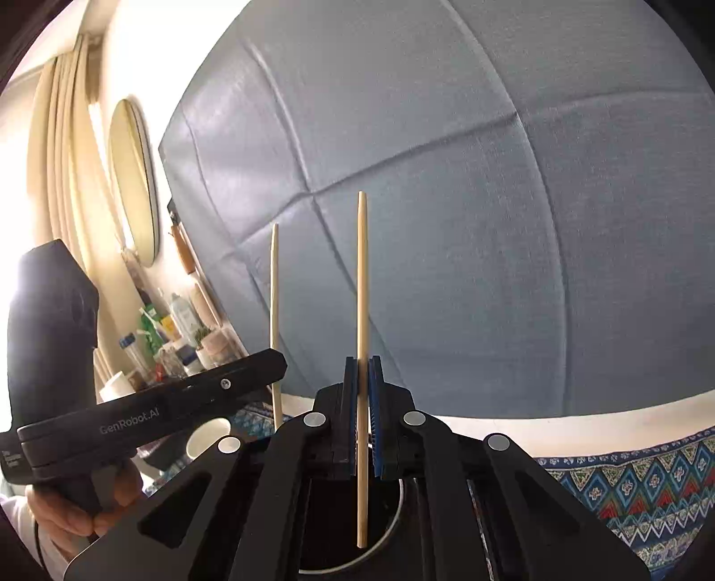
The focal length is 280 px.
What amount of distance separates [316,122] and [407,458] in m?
0.268

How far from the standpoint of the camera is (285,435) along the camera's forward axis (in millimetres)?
70

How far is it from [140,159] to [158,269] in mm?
353

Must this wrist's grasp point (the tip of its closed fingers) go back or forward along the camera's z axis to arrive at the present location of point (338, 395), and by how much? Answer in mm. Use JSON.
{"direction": "back", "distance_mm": 33}

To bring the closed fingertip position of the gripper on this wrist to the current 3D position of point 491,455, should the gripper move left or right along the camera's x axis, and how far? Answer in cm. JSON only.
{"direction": "right", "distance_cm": 3.6}

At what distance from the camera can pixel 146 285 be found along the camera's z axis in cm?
88.6

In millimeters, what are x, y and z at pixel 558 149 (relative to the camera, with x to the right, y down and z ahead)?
(138, -102, 130)

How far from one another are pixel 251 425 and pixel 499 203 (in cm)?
53.4

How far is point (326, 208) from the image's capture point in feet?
0.861

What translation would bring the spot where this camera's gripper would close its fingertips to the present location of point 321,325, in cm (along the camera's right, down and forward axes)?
(-4.7, 0.0, 22.9)

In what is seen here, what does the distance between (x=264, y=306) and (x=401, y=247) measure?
26.9 cm

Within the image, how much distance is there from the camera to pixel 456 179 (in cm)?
18.4

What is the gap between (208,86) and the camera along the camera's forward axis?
0.269 metres

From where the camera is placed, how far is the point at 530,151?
143 mm

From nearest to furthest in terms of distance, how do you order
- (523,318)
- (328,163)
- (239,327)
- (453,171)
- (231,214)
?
1. (453,171)
2. (523,318)
3. (328,163)
4. (231,214)
5. (239,327)

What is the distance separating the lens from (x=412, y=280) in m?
0.250

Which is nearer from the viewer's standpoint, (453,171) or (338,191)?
(453,171)

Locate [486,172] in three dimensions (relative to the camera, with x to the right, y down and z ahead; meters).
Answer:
(0.094, -0.091, 0.169)

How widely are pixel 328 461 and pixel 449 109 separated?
0.718ft

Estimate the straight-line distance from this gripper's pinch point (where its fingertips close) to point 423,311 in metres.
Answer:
0.148

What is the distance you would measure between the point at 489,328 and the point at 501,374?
58 millimetres

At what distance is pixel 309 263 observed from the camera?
315mm

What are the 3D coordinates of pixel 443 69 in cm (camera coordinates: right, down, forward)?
(6.5, -16.9, 14.4)

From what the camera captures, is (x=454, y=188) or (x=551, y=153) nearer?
(x=551, y=153)

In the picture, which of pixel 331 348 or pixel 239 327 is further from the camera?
pixel 239 327

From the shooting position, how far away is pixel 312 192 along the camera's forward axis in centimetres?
26.3

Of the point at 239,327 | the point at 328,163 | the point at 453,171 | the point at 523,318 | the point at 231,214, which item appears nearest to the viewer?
the point at 453,171
